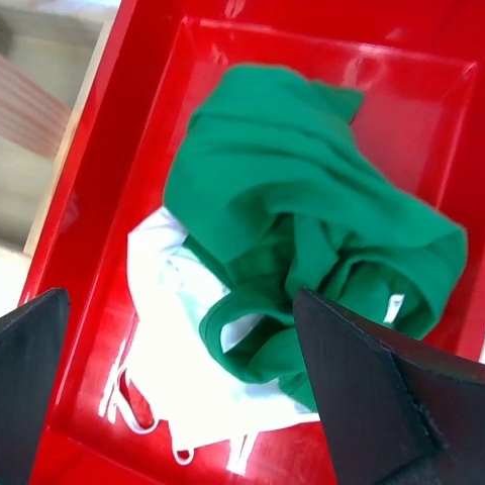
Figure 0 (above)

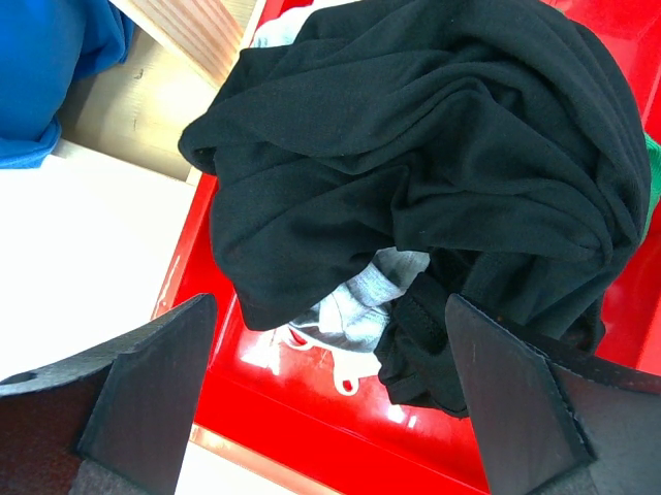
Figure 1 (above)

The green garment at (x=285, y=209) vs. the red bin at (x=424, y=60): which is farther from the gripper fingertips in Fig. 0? red bin
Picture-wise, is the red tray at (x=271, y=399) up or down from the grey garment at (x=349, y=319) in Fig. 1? down
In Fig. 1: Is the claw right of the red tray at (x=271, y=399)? Yep
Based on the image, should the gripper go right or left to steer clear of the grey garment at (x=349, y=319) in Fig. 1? left
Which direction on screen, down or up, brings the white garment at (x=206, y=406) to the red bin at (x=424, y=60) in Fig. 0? up
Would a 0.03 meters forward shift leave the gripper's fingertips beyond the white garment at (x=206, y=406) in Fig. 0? Yep
